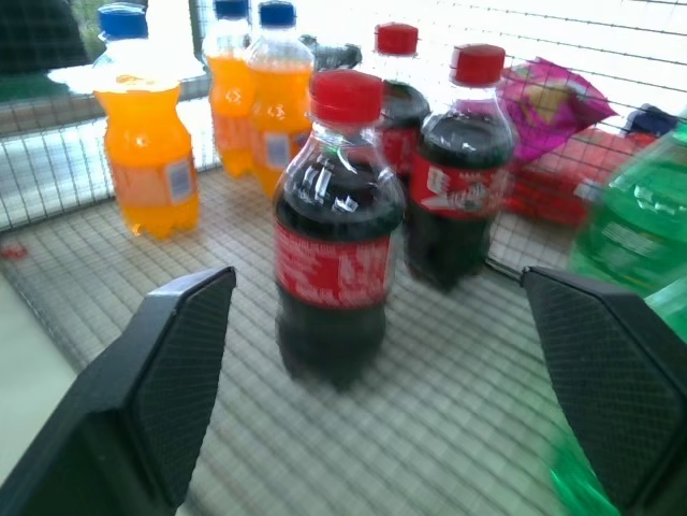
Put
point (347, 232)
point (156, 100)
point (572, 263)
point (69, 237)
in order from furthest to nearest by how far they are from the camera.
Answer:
point (69, 237)
point (156, 100)
point (572, 263)
point (347, 232)

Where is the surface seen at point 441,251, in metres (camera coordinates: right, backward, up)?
(0.069, -0.283, 0.004)

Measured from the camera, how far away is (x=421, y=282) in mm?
316

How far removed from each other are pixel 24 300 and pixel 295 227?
211 mm

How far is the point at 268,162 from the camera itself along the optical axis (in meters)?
0.381

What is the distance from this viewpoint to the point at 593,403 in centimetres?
7.5

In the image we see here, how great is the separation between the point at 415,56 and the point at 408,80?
0.015 m

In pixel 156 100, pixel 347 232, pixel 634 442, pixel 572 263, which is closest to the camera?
pixel 634 442

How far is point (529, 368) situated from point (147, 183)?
0.945ft

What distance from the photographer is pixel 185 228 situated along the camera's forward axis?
1.169 ft

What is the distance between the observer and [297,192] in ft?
0.641

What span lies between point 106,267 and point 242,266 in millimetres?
100

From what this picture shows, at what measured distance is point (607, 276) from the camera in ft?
0.716

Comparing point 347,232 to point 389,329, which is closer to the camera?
point 347,232

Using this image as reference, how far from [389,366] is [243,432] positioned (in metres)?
0.090

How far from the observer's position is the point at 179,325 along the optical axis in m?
0.071

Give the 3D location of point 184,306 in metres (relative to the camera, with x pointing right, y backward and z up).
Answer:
(-0.027, -0.075, -0.009)

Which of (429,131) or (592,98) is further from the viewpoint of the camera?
(592,98)

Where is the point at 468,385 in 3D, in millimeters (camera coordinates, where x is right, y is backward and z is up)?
(76, -244, -74)

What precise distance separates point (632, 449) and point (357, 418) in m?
0.169

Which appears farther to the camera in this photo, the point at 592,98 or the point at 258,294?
the point at 592,98

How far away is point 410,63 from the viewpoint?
0.283m

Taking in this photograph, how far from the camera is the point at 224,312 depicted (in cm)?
9.4
